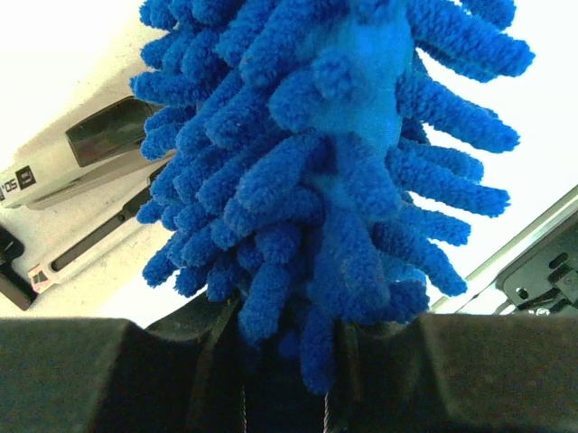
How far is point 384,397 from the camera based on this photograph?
0.155 feet

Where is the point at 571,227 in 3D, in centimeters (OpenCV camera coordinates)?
(21.1, 0.9, 26.2)

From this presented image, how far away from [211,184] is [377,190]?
0.04 metres

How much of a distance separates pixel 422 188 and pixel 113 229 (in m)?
0.26

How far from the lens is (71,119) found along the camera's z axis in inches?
10.90

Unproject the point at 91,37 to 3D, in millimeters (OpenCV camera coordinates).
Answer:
(-151, -137, 268)

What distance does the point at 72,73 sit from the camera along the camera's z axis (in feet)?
0.89

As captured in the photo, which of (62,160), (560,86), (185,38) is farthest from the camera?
(560,86)

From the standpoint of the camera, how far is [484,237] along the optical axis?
0.895 ft

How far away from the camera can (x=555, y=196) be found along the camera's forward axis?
0.876 feet

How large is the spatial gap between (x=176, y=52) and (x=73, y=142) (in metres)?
0.17

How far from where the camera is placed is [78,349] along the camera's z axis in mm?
34

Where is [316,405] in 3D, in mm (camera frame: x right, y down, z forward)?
(7, 51, 94)

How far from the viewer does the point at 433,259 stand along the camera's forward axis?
0.291 feet

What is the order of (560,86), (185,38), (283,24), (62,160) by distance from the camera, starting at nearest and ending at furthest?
(283,24) < (185,38) < (62,160) < (560,86)

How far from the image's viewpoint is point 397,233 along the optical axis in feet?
0.29

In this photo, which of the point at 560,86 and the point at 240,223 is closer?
the point at 240,223

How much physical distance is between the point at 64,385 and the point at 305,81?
0.07m

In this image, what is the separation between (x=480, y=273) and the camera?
0.28 metres

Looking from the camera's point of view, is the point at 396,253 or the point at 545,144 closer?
the point at 396,253

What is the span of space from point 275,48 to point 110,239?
0.25 metres

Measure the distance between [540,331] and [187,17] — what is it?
0.10 meters

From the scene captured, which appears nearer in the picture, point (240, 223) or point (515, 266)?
point (240, 223)
